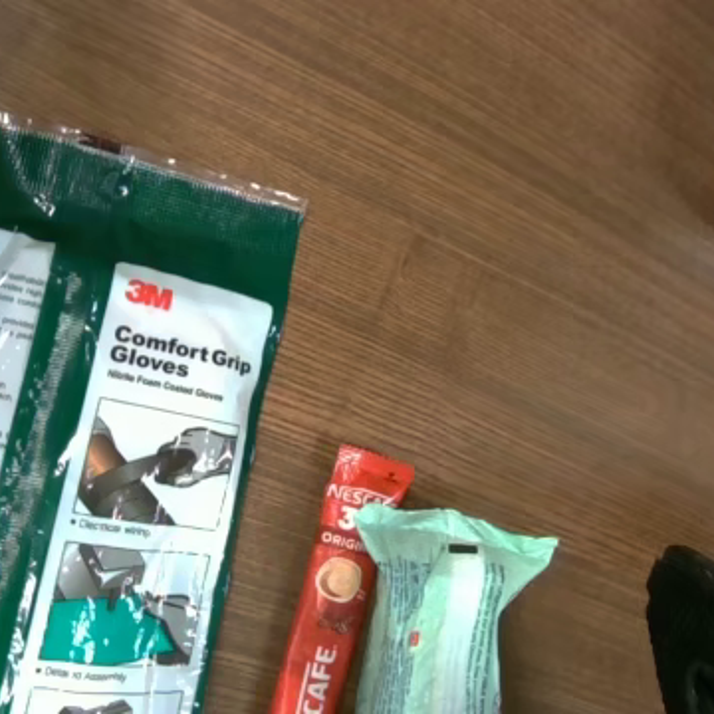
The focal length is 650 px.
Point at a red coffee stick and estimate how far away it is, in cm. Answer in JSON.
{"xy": [369, 476], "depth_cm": 25.1}
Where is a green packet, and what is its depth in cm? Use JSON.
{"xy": [66, 318], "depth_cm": 21.2}
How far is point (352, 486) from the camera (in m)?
0.248
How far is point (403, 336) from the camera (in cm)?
27.1
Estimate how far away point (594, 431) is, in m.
0.302
